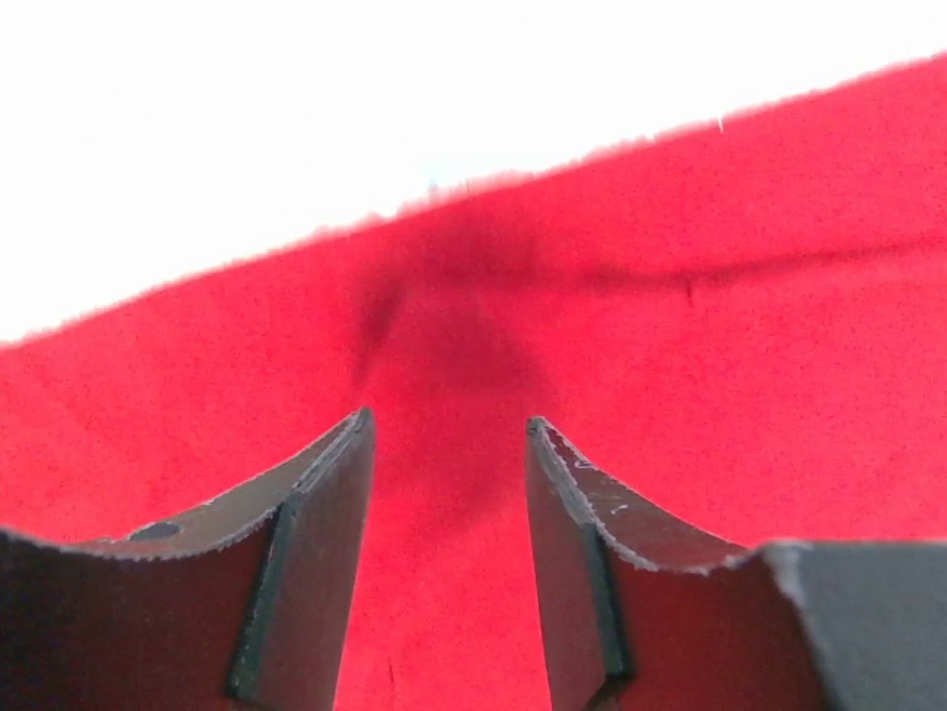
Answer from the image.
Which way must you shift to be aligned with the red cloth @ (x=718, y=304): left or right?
Right.
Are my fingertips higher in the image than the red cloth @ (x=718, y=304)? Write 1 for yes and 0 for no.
0.
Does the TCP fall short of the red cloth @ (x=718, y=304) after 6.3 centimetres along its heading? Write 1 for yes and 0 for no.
1
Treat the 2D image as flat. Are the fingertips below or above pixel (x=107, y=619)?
Above.
